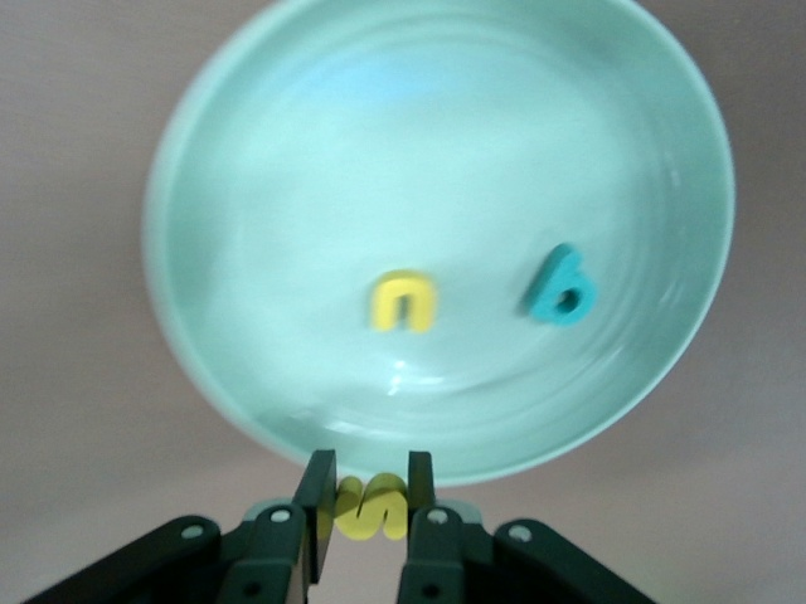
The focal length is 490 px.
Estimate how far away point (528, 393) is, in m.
0.22
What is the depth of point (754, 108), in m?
0.17
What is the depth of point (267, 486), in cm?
25.4
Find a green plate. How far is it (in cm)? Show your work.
Position in the image: (253, 189)
Opposite edges: (144, 242), (729, 242)
Size in pixels = 729 - 144 = 585 px
Real size: about 21.2 cm
Depth = focal length * real size / size in pixels = 490 * 21.2 / 585 = 17.8 cm
